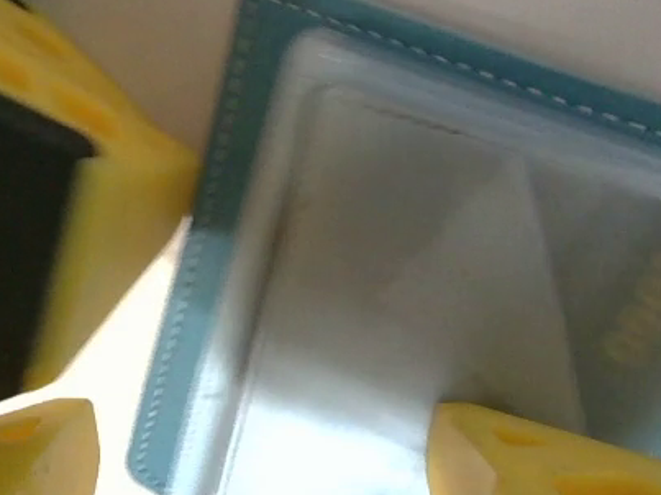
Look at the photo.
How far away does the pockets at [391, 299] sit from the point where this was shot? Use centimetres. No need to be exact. approx. 10 cm
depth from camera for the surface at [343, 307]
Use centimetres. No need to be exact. approx. 10 cm
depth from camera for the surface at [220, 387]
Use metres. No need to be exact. approx. 0.11 m
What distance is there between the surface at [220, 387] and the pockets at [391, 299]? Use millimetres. approx. 37 mm
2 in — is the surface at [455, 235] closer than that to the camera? no
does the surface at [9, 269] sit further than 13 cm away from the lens no
